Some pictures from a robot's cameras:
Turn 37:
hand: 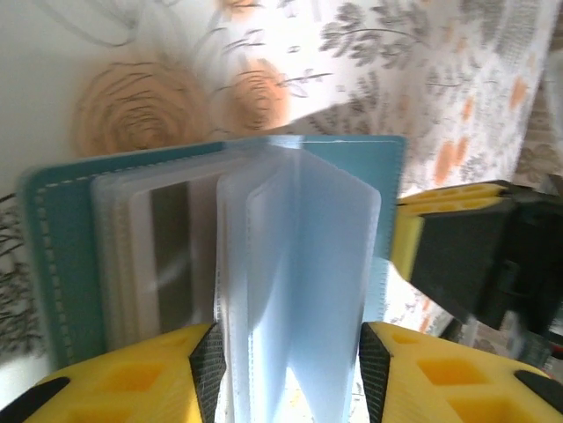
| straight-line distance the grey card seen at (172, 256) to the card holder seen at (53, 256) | 2.9 centimetres |
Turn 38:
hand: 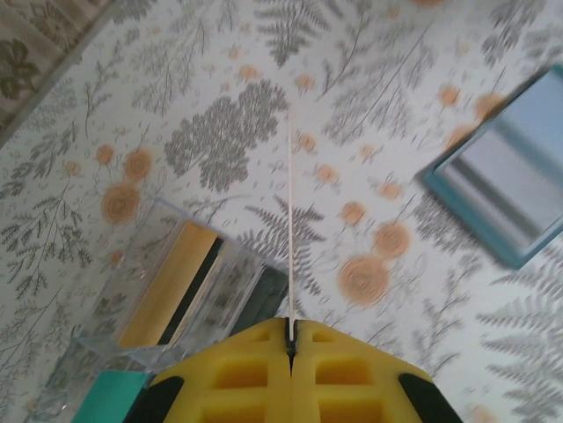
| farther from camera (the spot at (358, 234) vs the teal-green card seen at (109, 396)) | the spot at (358, 234) |
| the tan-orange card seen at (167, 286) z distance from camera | 22.0 centimetres |
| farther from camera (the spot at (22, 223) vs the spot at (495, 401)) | the spot at (22, 223) |
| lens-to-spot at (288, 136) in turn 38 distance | 31.8 centimetres |
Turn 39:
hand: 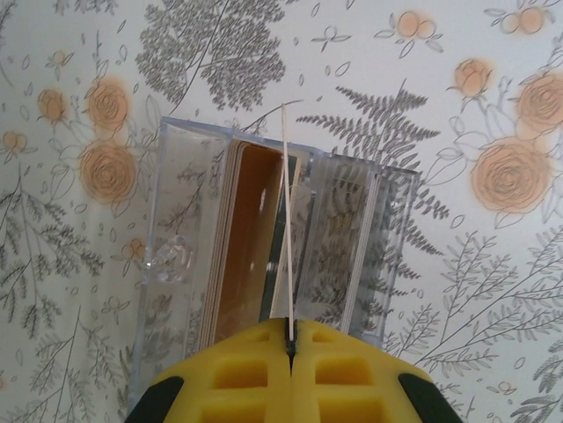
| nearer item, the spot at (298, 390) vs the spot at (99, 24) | the spot at (298, 390) |
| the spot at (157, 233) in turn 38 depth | 31.9 centimetres |
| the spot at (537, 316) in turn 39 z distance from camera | 19.1 centimetres |
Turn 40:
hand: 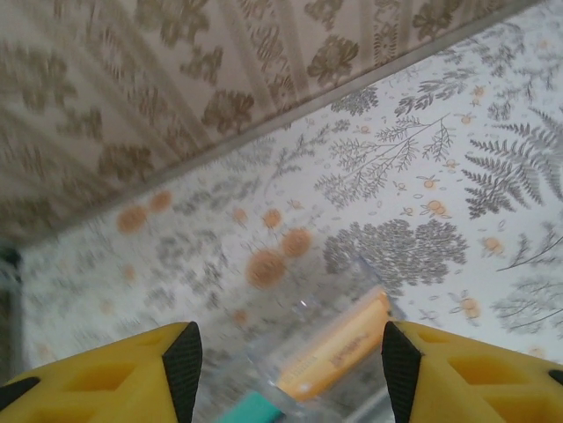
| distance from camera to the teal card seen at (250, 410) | 22.0 centimetres |
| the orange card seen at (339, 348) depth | 21.8 centimetres |
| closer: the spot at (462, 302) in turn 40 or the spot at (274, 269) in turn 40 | the spot at (462, 302) in turn 40 |
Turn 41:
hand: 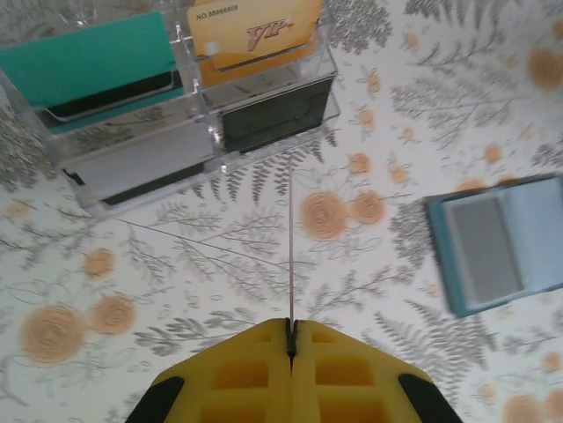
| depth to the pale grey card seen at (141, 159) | 21.6 centimetres |
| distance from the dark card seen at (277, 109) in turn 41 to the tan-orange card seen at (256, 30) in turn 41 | 5.2 centimetres |
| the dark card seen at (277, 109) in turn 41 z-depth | 24.2 centimetres |
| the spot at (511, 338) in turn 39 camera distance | 19.4 centimetres |
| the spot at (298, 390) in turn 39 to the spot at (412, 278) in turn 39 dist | 15.7 centimetres |
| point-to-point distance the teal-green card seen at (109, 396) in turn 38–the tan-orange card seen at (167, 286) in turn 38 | 7.6 centimetres |
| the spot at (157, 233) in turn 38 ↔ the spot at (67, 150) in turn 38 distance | 14.0 centimetres |
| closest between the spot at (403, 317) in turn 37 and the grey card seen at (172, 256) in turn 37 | the grey card seen at (172, 256) in turn 37 |
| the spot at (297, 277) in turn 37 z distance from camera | 12.4 centimetres |
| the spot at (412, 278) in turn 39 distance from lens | 19.9 centimetres |
